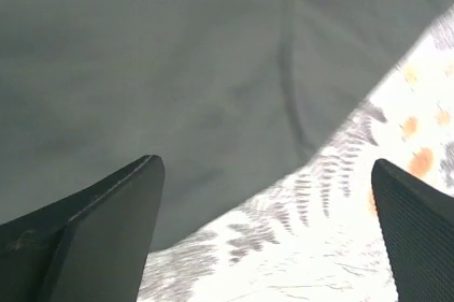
required lateral move for the grey cloth located at (x=196, y=10): left
TCP to the floral cloth located at (x=272, y=288) along tool axis: 1.8 cm
the grey cloth located at (x=196, y=10) offset from the gripper tips along pointing direction: 11.1 cm
